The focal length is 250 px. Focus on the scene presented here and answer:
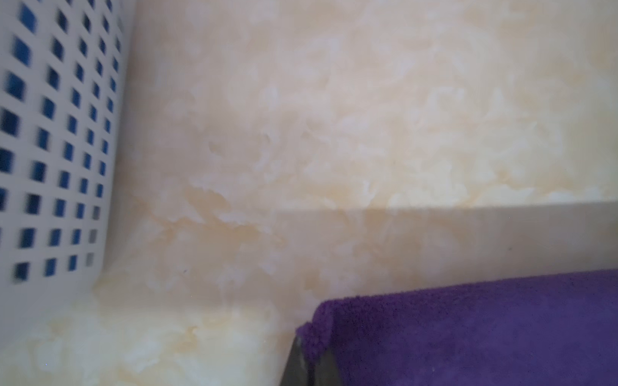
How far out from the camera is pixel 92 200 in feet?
0.389

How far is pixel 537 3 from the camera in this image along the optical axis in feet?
0.559

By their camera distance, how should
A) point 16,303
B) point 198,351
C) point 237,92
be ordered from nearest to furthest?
point 16,303, point 198,351, point 237,92

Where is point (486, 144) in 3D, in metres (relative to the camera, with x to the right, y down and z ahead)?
(0.108, -0.027, 0.156)

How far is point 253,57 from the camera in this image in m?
0.160

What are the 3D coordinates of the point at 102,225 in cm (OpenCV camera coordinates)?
(-10.6, 1.6, 12.9)

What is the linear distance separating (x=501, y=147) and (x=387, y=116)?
0.235 ft

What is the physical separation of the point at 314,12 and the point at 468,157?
127mm

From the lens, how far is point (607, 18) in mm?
170

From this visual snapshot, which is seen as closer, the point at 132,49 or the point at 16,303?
the point at 16,303

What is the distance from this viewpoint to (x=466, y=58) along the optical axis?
0.164 metres

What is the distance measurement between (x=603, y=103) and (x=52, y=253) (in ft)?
0.975

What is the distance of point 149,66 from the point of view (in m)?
0.157

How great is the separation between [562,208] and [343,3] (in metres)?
0.178

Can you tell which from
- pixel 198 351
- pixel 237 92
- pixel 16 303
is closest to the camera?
pixel 16 303

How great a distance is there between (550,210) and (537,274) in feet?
0.122

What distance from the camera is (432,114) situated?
15.8 cm

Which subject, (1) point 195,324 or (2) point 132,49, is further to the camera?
(2) point 132,49

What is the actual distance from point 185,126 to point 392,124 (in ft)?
0.407

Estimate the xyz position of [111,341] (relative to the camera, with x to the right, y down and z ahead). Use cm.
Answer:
(-10.7, 7.5, 13.4)

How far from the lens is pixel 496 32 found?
0.547ft

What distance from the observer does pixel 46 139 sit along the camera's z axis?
87mm

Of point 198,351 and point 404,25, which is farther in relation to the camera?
point 404,25
